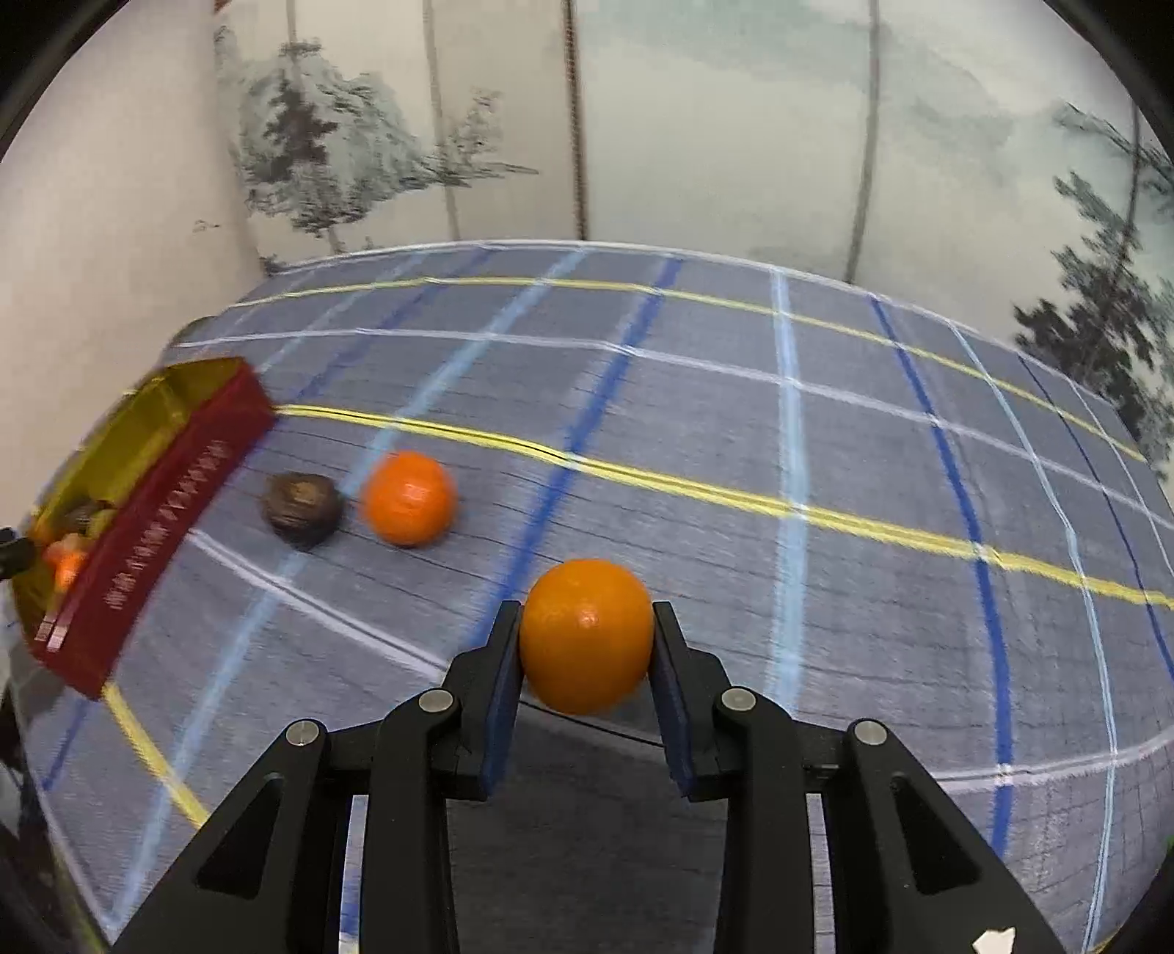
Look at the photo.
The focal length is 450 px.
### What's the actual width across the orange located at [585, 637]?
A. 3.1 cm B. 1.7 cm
A

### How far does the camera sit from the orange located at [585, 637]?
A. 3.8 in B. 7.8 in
A

